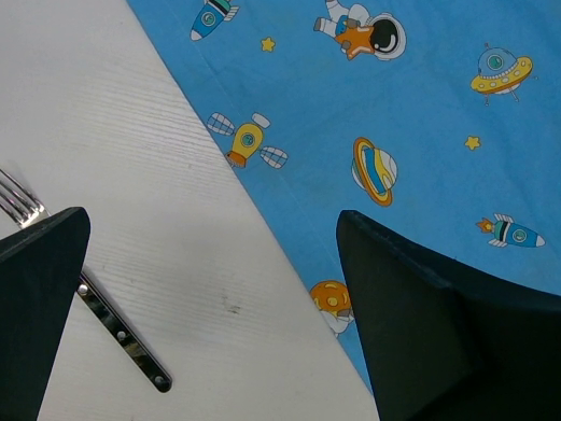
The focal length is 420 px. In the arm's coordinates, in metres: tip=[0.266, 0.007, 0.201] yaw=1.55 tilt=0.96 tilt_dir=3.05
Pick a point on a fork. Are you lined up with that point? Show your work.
Fork: at (120, 331)
Spot straight below the gripper: (197, 207)
Offset right in the picture ~ -0.059 m
Offset up in the picture ~ -0.094 m
Picture right, in the arm's axes = (cos(yaw), sin(yaw)) = (cos(1.55), sin(1.55)) = (0.021, 1.000)
Picture up, in the arm's axes = (-sin(yaw), cos(yaw)) = (-1.000, 0.021)
Move = offset right * picture right + offset up * picture up = -0.059 * (0.021, 1.000) + (-0.094) * (-1.000, 0.021) = (0.093, -0.061) m
New position = tip + move = (0.266, 0.007) + (0.093, -0.061) = (0.359, -0.054) m
Distance to move = sqrt(0.093**2 + (-0.061)**2) = 0.111 m
Lined up (within 0.02 m)? 0.111 >= 0.02, so no
